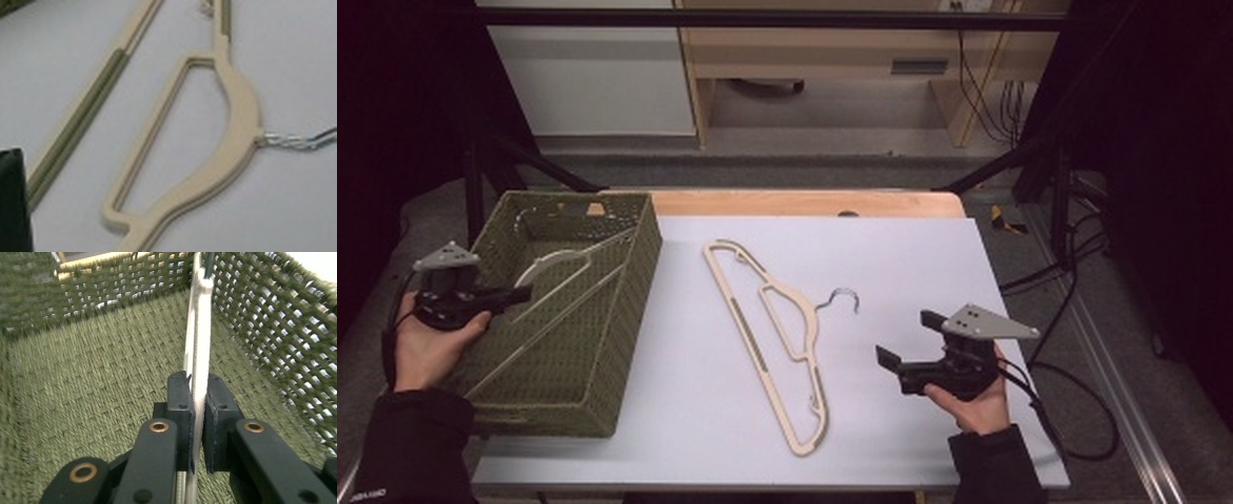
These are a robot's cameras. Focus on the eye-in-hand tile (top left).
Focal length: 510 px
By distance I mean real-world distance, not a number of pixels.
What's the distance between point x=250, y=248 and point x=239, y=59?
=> Around 16.3 cm, point to point.
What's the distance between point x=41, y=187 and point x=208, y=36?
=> Around 17.8 cm, point to point.
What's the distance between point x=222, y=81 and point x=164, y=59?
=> Around 5.9 cm, point to point.
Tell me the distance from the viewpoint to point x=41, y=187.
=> Roughly 30.6 cm.
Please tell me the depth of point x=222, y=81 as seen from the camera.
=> Around 35.0 cm.
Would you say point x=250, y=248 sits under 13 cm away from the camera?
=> nope
